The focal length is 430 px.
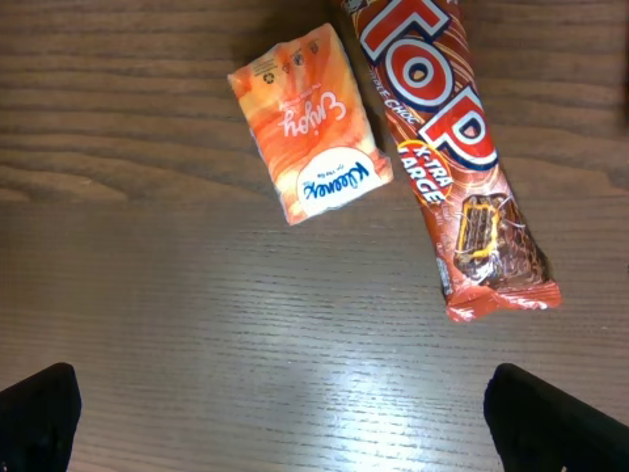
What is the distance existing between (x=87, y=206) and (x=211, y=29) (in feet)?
0.381

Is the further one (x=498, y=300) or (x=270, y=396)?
(x=270, y=396)

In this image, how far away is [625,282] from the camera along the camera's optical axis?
21.9 cm

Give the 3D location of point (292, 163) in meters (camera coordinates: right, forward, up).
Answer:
(-0.010, 0.187, 0.032)

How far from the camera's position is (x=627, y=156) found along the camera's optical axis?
20.8 cm

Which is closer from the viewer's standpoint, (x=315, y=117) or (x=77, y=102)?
(x=315, y=117)

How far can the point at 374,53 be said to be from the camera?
18.9 cm

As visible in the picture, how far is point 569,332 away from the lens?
0.225 meters

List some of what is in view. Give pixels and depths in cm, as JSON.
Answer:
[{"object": "chocolate bar", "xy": [455, 172], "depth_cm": 19.4}, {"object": "orange tissue pack", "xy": [311, 130], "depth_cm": 18.4}]

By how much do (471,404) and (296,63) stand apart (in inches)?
7.73

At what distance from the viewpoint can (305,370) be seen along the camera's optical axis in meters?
0.238

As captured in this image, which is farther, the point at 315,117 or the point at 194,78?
the point at 194,78

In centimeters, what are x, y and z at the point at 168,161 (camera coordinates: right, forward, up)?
(-7.7, 22.0, 3.9)

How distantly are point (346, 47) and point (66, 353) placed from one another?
0.770 ft

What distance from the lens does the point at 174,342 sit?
0.240 meters

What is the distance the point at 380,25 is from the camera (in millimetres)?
185

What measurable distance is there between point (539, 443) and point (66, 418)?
0.094m

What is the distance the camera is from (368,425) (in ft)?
0.795
